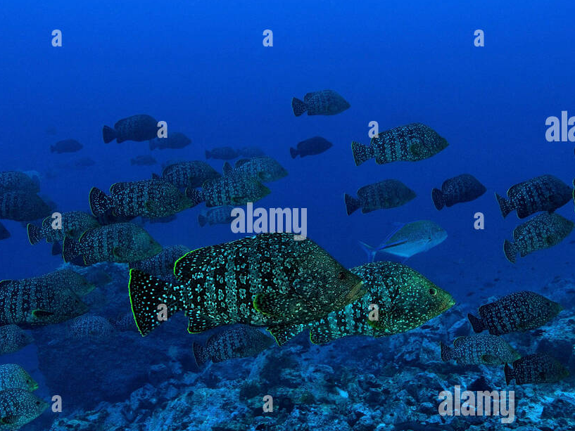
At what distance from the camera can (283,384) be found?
8.24m

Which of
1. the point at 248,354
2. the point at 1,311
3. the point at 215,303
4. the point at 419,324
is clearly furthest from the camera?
the point at 248,354

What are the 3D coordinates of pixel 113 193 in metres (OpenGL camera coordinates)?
(-2.45, 0.31, -5.89)

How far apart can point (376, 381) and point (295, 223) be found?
177 inches

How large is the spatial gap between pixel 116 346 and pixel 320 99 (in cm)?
948

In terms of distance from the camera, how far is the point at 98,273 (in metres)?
10.7

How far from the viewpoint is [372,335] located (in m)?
3.66

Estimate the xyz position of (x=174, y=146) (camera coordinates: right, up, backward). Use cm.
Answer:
(-425, 255, -1601)

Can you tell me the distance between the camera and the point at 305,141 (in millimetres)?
10299

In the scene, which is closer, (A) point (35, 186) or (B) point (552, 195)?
(B) point (552, 195)

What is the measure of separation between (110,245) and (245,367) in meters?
7.39

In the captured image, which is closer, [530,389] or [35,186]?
[530,389]

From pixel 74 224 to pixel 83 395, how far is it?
28.0 feet

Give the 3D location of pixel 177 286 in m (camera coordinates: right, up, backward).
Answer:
(-0.70, -0.45, -2.61)

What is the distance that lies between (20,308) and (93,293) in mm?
8387

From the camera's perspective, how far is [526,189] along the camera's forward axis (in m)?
5.36

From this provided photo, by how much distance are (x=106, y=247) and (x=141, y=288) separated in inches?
120

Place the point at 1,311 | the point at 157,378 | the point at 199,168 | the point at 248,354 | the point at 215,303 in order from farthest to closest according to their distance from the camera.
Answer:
1. the point at 157,378
2. the point at 199,168
3. the point at 248,354
4. the point at 1,311
5. the point at 215,303

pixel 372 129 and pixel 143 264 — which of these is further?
pixel 372 129

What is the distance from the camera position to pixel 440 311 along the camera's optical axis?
352 centimetres

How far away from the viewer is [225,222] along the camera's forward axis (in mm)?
9954

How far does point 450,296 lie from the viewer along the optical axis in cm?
356

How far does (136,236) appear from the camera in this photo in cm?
547
